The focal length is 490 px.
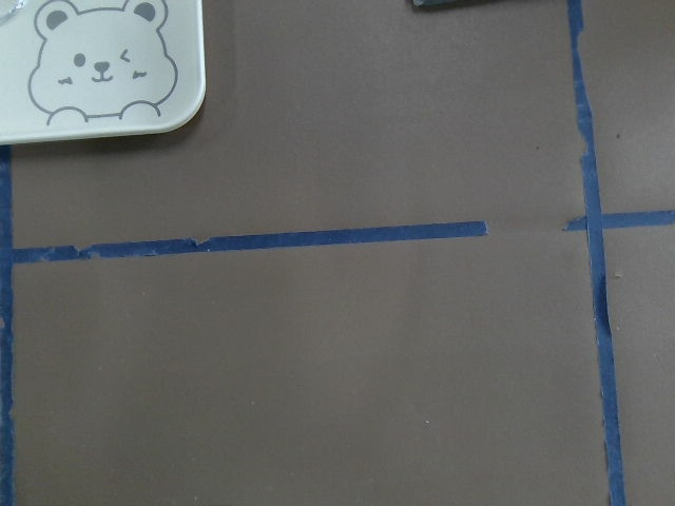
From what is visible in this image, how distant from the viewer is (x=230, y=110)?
13.19 inches

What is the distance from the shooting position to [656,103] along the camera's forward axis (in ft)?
1.086

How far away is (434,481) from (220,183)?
0.241 metres

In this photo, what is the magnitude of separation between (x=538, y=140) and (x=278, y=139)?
0.176 m

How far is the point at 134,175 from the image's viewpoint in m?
0.332

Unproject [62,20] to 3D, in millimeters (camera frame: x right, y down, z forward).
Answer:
(-193, -162, 340)

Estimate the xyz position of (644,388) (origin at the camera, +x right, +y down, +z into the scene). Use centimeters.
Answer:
(20.0, 9.0, 31.8)

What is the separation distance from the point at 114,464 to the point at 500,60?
0.374 metres

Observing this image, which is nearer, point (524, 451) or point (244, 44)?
point (524, 451)

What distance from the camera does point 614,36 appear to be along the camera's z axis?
335mm

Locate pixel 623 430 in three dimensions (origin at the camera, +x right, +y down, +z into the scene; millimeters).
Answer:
(185, 117, 316)

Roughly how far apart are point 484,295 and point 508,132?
4.42 inches

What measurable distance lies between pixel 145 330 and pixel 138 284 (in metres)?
0.031

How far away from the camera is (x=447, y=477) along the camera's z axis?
0.316 m

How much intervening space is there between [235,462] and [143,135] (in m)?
0.228

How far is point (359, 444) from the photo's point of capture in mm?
318

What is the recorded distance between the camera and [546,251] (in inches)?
12.80

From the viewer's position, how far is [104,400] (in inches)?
12.68

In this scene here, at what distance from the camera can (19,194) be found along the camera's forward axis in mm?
332
